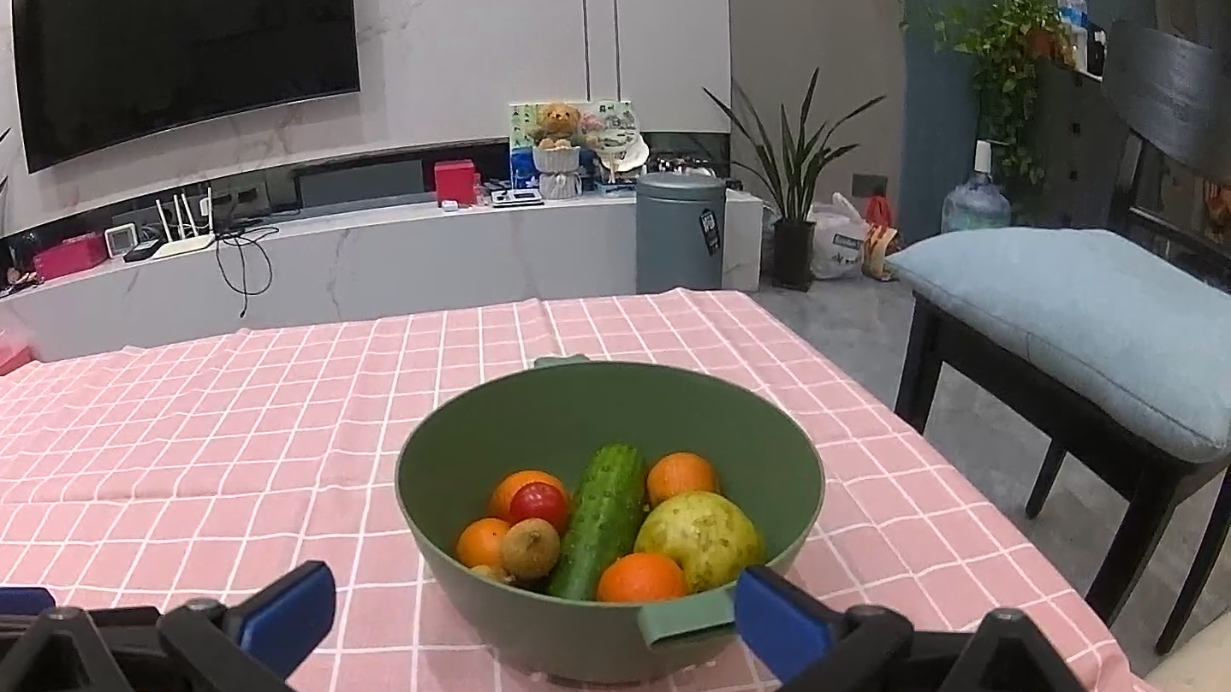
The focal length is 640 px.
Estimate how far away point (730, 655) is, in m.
0.27
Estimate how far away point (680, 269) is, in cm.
165.3
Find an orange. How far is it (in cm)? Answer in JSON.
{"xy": [643, 576], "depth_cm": 24.1}
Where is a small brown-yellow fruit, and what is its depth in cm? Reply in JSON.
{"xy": [529, 549], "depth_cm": 27.4}
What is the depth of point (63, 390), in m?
0.61
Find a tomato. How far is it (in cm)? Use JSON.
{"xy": [538, 499], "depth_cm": 30.6}
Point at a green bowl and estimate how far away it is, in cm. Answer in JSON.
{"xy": [538, 417], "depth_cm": 37.1}
